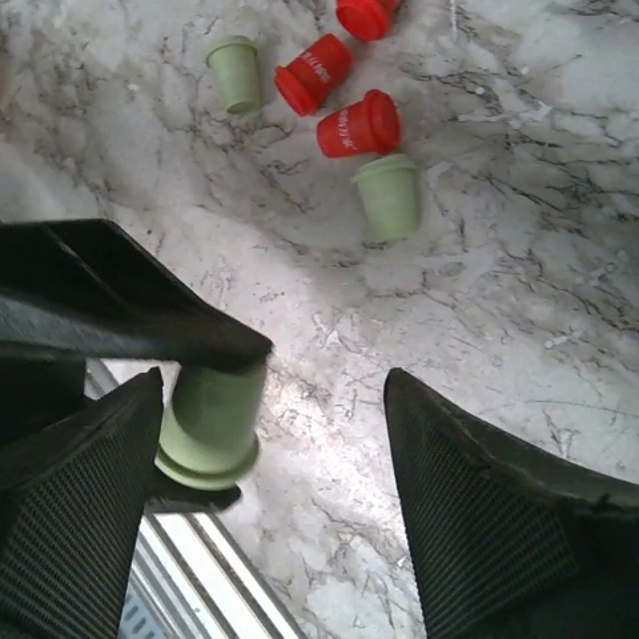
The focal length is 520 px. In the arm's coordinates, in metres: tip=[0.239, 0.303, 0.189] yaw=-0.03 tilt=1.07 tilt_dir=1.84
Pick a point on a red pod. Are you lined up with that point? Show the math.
Red pod: at (312, 76)
Spot straight below the gripper: (261, 385)
Error right in the image ≈ -0.047 m (measured parallel to the ground, though from here the point appears right of the landing spot)
Error up in the image ≈ 0.183 m
Image right, in the arm's axes = (cos(yaw), sin(yaw)) = (cos(-0.03), sin(-0.03)) = (1.000, -0.030)
Image up, in the arm's axes = (-sin(yaw), cos(yaw)) = (0.030, 1.000)
Move = error right × image right + error up × image up = -0.047 × (1.000, -0.030) + 0.183 × (0.030, 1.000) = (-0.042, 0.184) m
Target = tip + move = (0.239, 0.303) + (-0.042, 0.184) = (0.197, 0.487) m
Length of the move = √((-0.042)² + 0.184²) = 0.189 m
Lined up (within 0.02 m)? 0.189 ≥ 0.02, so no
